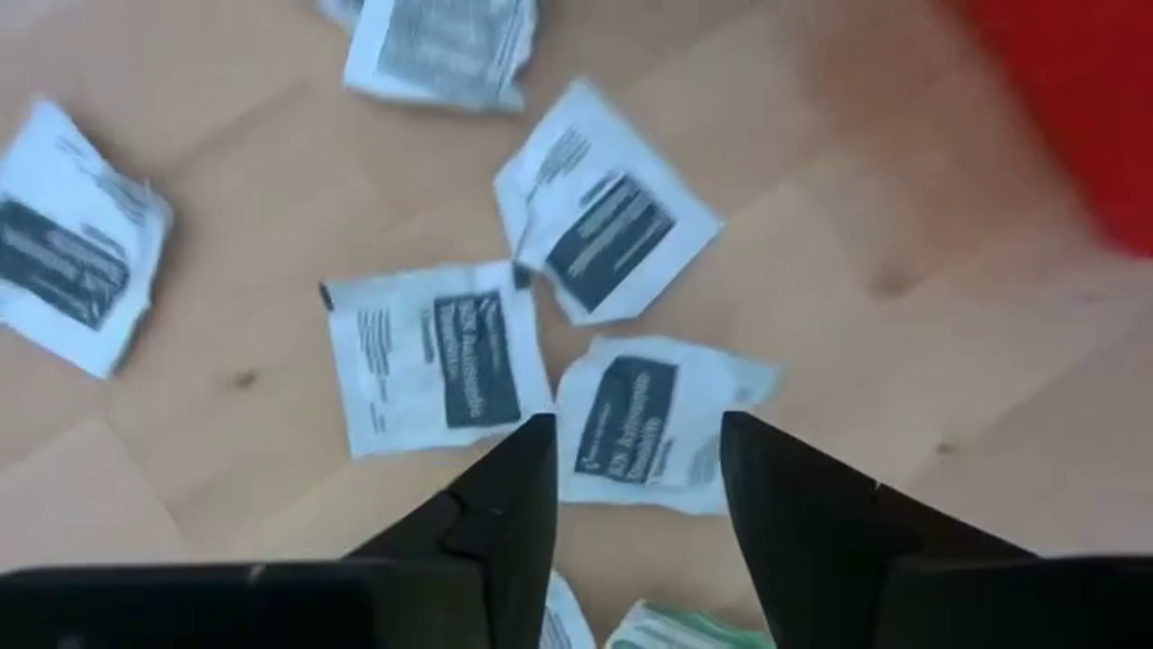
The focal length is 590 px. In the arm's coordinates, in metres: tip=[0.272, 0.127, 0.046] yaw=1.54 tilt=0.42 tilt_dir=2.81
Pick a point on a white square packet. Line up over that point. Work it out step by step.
White square packet: at (651, 388)
Going straight down, the gripper lands at: (597, 410)
Offset right in the picture ≈ 0.015 m
Offset up in the picture ≈ 0.005 m
Picture right, in the arm's axes = (cos(yaw), sin(yaw)) = (cos(1.54), sin(1.54)) = (0.031, 1.000)
Picture up, in the arm's axes = (-sin(yaw), cos(yaw)) = (-1.000, 0.031)
Move = offset right × picture right + offset up × picture up = 0.015 × (0.031, 1.000) + 0.005 × (-1.000, 0.031) = (-0.005, 0.015) m
New position = tip + move = (0.272, 0.127) + (-0.005, 0.015) = (0.267, 0.142) m
Distance to move = √((-0.005)² + 0.015²) = 0.016 m
Lined up before the move (within 0.02 m)? 0.016 < 0.02, so yes
